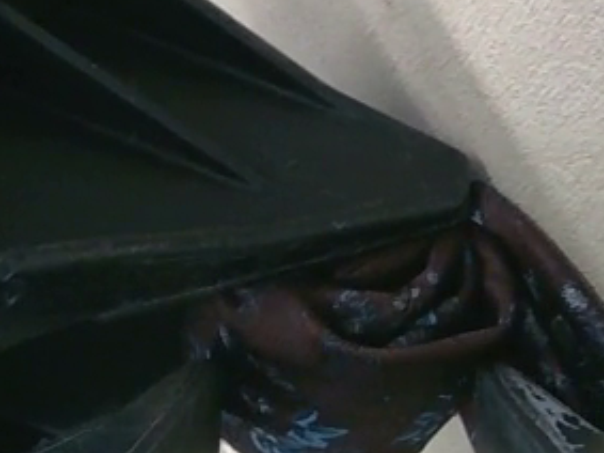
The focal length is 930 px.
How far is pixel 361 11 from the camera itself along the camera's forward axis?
0.599 ft

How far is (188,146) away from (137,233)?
0.016 meters

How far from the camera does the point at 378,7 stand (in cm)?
17.7

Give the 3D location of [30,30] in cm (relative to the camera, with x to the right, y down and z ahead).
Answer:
(-3.9, -2.8, 13.5)

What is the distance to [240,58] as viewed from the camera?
150 mm

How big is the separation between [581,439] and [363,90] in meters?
0.102

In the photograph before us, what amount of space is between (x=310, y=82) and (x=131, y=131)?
0.031 m

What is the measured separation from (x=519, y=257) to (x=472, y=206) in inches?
0.48

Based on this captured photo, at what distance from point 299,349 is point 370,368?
0.011m

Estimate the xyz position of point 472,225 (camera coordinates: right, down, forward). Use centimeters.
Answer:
(2.8, 0.0, 15.3)

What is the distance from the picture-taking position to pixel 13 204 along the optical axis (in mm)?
131

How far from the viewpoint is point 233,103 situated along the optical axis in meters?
0.150

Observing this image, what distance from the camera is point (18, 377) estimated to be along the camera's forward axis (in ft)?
0.511

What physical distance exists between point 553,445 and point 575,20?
63mm

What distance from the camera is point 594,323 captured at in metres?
0.137

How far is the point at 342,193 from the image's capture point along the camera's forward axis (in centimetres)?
14.5

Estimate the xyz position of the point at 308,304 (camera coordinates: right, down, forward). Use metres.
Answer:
(0.001, 0.012, 0.143)

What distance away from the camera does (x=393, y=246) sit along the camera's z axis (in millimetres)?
148
